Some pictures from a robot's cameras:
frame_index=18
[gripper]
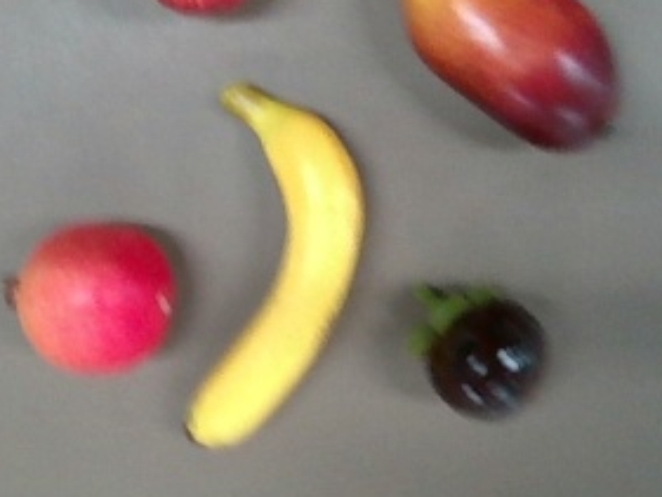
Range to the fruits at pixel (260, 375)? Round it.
0.47 m.

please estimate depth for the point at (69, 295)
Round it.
0.43 m.

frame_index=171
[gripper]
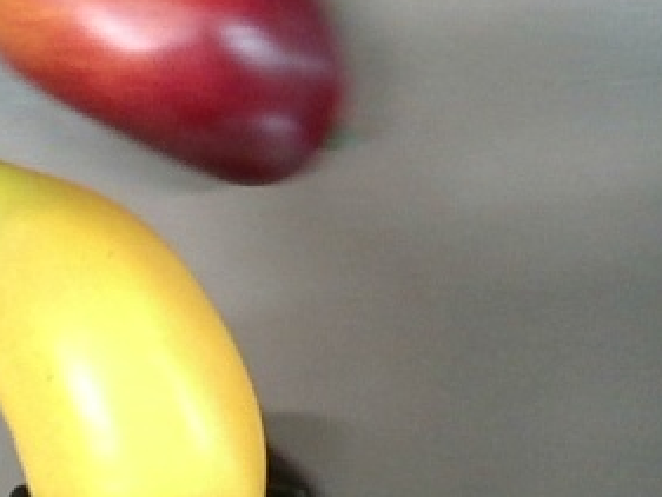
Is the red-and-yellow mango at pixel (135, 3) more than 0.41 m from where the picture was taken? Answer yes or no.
No.

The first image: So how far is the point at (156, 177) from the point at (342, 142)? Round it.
0.10 m.

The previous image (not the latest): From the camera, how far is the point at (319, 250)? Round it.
0.46 m.

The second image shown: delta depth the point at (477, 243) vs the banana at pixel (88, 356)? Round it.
0.15 m.

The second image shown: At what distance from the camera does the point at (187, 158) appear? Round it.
0.23 m.

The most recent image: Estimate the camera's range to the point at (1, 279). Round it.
0.14 m.

